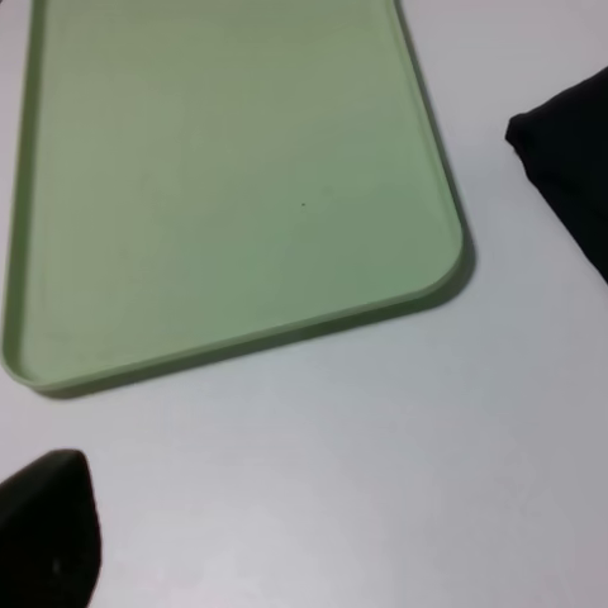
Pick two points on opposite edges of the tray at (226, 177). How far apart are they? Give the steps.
True span ≈ 27.7 cm
Edges: (15, 198), (456, 198)
Span in the image = 456 - 15 = 441 px
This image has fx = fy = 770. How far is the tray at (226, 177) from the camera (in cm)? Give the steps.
Distance from the camera = focal length * true span / span in the image = 770 * 27.7 / 441 = 48.4 cm
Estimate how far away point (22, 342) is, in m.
0.437
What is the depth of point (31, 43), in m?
0.561
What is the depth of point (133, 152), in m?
0.500
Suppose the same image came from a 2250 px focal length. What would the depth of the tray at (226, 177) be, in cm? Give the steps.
Distance from the camera = focal length * true span / span in the image = 2250 * 27.7 / 441 = 141.3 cm
